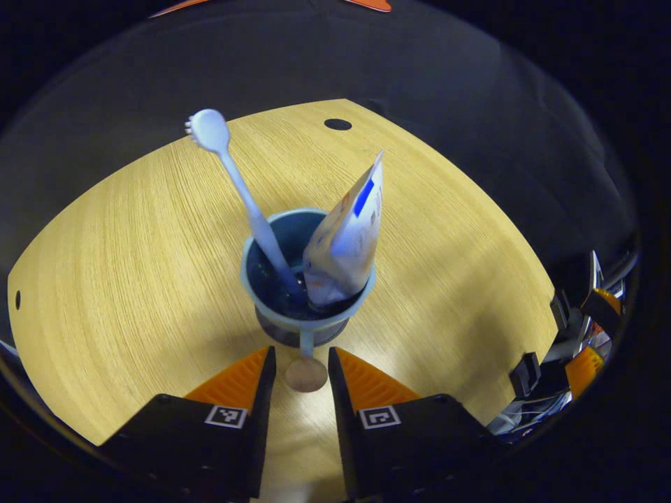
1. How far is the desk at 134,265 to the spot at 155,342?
11.6 centimeters.
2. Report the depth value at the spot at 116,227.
20.7 centimeters.
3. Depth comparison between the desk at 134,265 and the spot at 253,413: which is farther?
The desk at 134,265.
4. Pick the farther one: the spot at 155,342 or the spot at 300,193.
The spot at 300,193.
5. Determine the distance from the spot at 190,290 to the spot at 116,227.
19.3 centimeters.
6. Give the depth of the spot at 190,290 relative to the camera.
19.9 centimeters.
